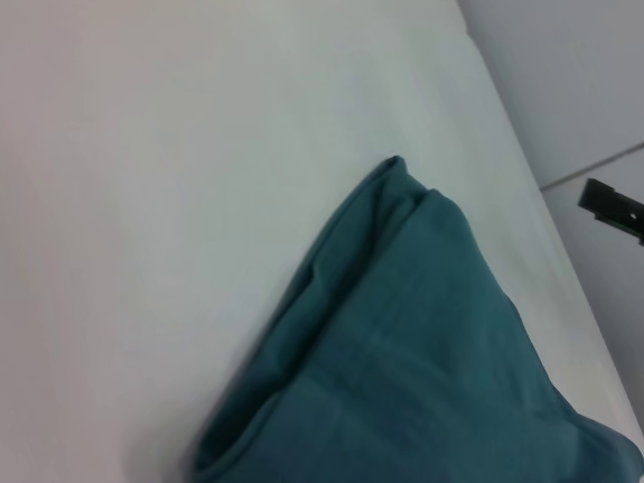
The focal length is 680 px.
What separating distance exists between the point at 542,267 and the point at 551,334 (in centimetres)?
8.7

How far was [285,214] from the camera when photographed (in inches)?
12.16

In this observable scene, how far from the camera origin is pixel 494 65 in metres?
0.84

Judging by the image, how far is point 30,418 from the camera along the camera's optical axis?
172mm

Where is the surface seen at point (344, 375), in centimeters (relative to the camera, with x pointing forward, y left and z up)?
(25.6, -0.8, -5.1)

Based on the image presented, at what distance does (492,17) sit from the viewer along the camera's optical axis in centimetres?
84.4

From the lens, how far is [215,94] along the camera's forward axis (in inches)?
11.92

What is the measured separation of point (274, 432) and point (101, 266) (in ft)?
0.24

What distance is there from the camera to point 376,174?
1.333 feet

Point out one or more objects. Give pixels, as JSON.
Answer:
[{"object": "shirt", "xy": [420, 351]}]

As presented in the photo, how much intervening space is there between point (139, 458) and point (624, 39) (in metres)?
0.75

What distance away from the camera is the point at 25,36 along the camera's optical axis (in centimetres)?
22.3

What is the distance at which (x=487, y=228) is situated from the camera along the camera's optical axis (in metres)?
0.56

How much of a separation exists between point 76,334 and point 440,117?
440mm

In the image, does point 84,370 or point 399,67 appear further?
point 399,67

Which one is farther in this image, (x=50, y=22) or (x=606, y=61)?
(x=606, y=61)

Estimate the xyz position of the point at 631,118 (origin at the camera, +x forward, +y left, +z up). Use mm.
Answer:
(772, -346, 138)
